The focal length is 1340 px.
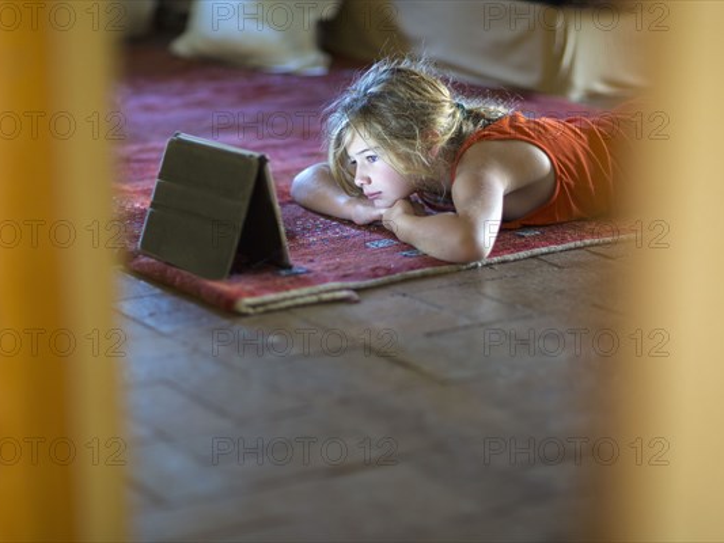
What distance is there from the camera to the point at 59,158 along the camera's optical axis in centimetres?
85

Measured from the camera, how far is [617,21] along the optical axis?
3.98m

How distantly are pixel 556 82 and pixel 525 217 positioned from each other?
4.88ft

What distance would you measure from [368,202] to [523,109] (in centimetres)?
129

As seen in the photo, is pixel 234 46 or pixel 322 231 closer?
pixel 322 231

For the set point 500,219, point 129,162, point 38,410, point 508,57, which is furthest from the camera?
point 508,57

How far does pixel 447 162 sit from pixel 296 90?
1.77 meters

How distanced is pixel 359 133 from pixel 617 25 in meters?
1.84

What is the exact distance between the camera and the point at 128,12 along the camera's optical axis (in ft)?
15.7

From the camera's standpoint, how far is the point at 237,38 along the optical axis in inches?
178

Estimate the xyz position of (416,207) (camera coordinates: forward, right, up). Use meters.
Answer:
(2.49, 0.10, 0.12)

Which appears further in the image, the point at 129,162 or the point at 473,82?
the point at 473,82

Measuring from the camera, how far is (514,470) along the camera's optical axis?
5.11 feet

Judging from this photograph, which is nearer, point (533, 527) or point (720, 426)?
point (720, 426)

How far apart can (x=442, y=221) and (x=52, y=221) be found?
148 cm

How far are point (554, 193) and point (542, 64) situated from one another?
1.48 m

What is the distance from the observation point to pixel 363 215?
2.53 m

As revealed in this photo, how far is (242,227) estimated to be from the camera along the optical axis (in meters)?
2.19

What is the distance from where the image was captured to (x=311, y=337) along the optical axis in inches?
78.1

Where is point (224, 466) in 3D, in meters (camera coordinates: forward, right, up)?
(1.55, -0.16, -0.23)

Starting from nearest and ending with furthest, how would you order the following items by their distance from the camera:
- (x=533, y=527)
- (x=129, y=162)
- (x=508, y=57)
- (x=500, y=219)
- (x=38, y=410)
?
(x=38, y=410), (x=533, y=527), (x=500, y=219), (x=129, y=162), (x=508, y=57)

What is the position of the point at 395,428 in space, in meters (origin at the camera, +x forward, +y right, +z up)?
(1.68, 0.04, -0.20)

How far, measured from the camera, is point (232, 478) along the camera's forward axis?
1.52 m
